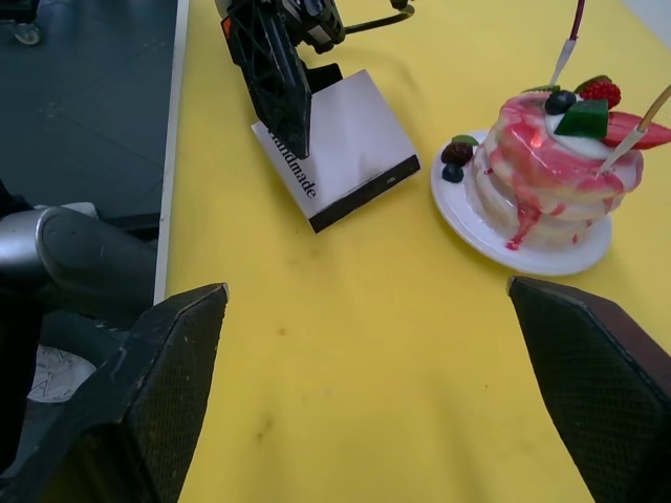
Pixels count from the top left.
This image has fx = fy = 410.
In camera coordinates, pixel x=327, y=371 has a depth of 20.5 centimetres.
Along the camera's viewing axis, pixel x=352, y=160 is 26.8 centimetres out.
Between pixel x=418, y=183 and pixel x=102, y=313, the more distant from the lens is pixel x=102, y=313.
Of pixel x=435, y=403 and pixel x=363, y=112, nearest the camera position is pixel x=435, y=403.
